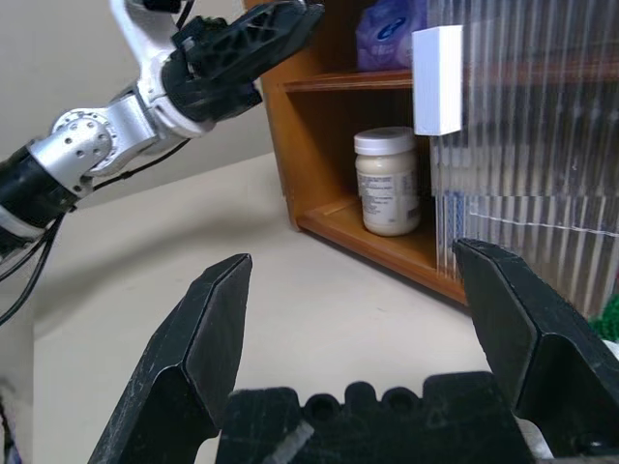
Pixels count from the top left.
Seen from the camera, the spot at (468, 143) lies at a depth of 0.221 m.
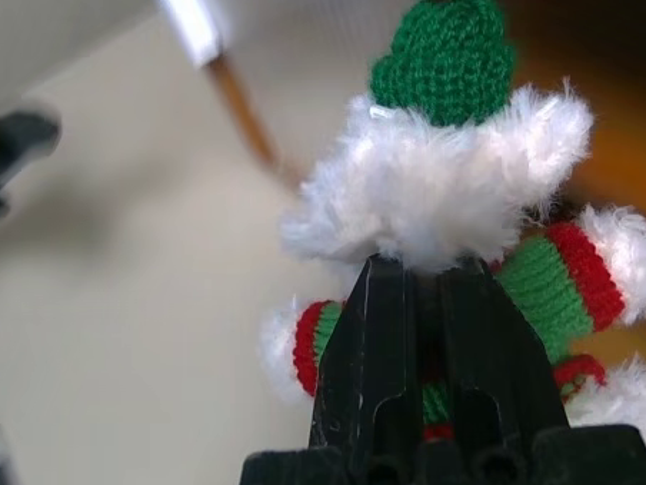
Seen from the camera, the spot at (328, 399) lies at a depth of 0.077 m.
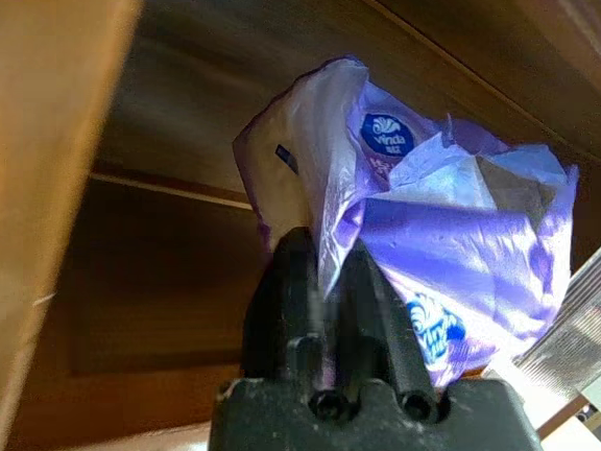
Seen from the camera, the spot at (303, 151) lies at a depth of 0.109 m.
